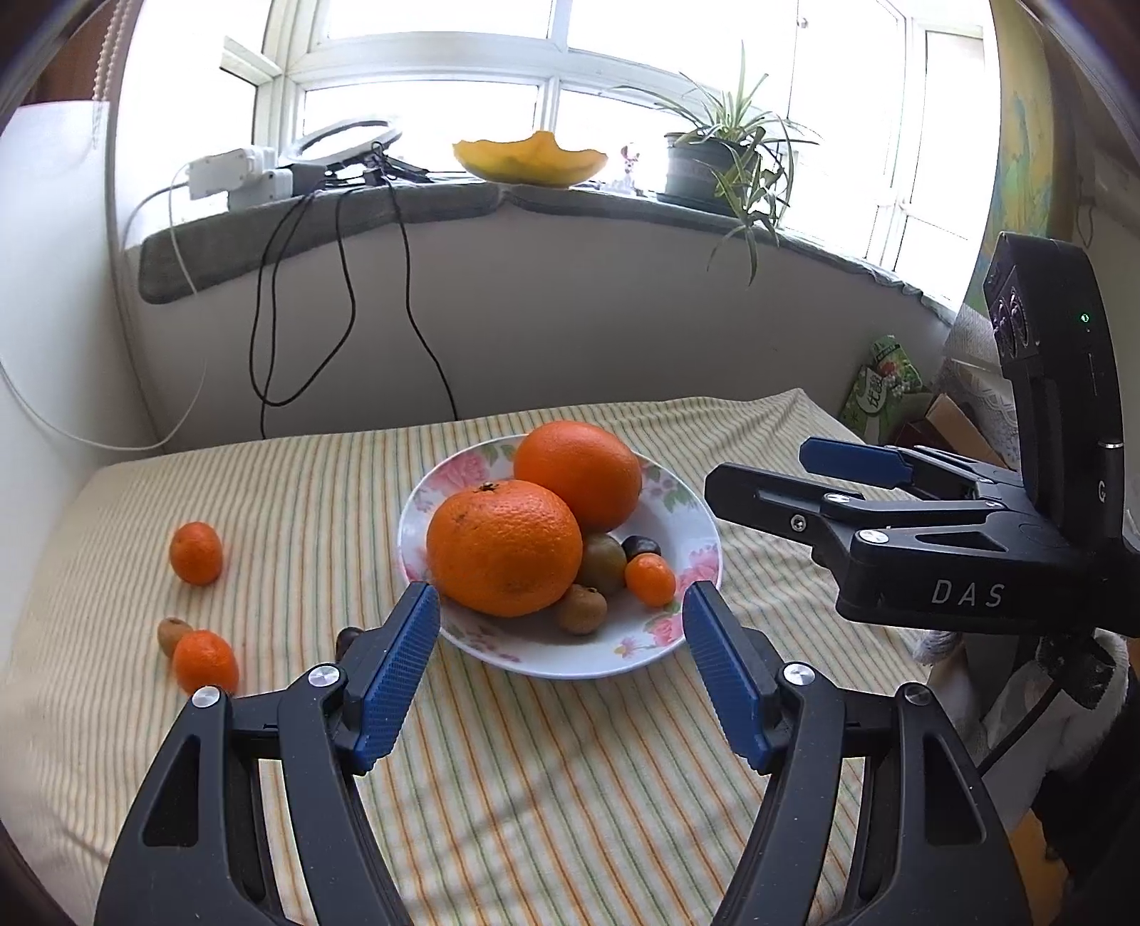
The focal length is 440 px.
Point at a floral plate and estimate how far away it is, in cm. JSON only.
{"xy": [695, 531], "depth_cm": 24.7}
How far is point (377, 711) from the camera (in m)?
0.07
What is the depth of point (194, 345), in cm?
34.0
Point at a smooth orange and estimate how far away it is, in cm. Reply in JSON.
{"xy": [578, 474], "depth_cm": 22.9}
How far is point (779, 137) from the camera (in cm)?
45.4
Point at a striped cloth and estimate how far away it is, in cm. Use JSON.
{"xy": [499, 784], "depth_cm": 14.8}
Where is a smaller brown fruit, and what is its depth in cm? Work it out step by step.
Pixel: (583, 610)
Edge pixels: (564, 630), (599, 591)
Apparent size = sqrt((599 - 564)**2 + (630 - 591)**2) = 52 px
True size ~ 2.5 cm
Depth = focal length * true size / apparent size = 440 * 2.5 / 52 = 21.2 cm
